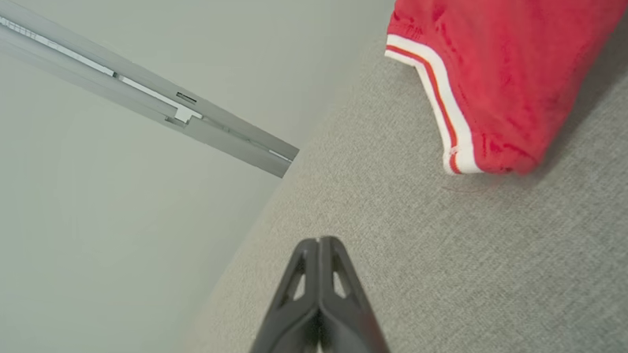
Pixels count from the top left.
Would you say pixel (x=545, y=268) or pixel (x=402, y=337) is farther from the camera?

Pixel (x=402, y=337) lies farther out.

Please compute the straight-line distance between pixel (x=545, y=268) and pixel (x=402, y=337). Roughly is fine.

Around 8 centimetres, point to point.

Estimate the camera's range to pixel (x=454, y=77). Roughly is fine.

That's 20 centimetres.

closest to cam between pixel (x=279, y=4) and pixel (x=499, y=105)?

That's pixel (x=499, y=105).

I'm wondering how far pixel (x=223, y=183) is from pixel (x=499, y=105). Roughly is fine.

About 63 centimetres.

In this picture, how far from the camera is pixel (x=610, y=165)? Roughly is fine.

Roughly 15 centimetres.

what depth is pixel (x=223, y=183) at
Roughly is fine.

75 centimetres, roughly.

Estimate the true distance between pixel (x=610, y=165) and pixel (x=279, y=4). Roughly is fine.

Roughly 57 centimetres in a straight line.

